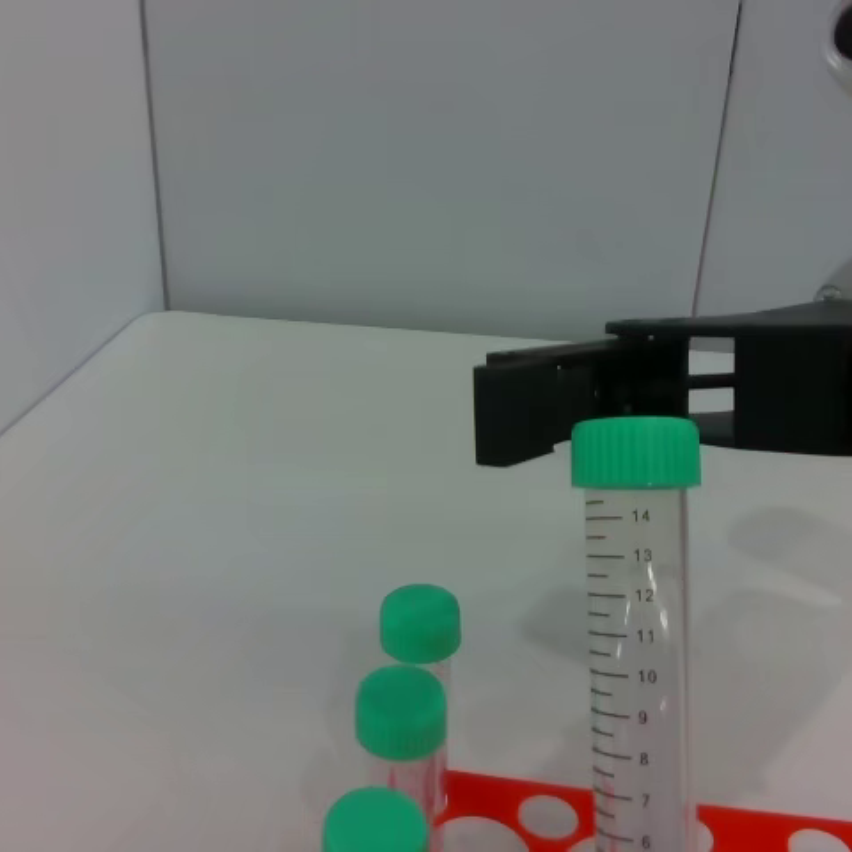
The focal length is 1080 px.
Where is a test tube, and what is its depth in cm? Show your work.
Pixel: (373, 817)
Edge pixels: (325, 820), (425, 820)
Apparent size = 425 - 325 = 100 px
Actual size ≈ 1.9 cm
Distance = focal length × actual size / apparent size = 1080 × 1.9 / 100 = 20.5 cm
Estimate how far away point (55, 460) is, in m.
0.584
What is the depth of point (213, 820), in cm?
36.5
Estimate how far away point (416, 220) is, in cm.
75.1
